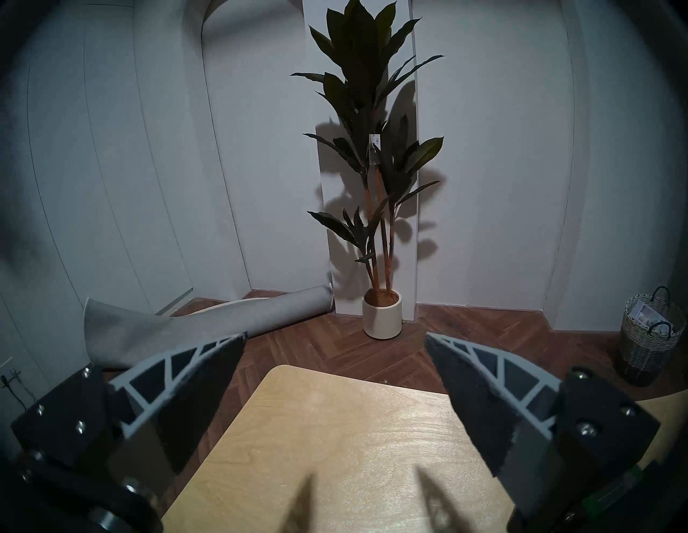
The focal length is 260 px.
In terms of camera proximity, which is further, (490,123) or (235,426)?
(490,123)

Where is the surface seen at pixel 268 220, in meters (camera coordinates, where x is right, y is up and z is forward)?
(-0.484, 0.307, 1.803)

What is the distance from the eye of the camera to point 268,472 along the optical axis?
20.4cm

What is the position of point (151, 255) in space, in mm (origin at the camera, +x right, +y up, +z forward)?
(-1292, 63, 1683)

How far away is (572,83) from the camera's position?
0.960 m

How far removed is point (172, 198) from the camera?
1.724m

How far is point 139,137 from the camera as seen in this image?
1501 mm

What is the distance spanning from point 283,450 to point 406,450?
11.2cm

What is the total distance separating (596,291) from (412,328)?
3.379 ft

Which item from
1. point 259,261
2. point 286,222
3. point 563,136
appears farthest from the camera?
point 259,261

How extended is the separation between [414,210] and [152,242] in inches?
67.77

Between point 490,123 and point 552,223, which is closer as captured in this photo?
point 490,123

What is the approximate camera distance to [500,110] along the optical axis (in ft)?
3.759

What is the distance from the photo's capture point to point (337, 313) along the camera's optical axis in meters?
1.693

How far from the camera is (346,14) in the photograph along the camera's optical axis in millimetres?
751

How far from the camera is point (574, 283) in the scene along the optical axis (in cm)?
119.7

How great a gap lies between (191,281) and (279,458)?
214.0 centimetres

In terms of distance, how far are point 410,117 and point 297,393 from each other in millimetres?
1225

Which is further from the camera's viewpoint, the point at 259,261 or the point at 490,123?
the point at 259,261

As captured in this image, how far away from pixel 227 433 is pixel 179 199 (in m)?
1.885

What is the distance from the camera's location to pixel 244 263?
2.032 m

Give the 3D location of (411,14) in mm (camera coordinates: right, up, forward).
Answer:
(328, 1129, 980)

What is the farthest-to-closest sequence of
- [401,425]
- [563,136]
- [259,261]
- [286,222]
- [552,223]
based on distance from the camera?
[259,261], [286,222], [552,223], [563,136], [401,425]
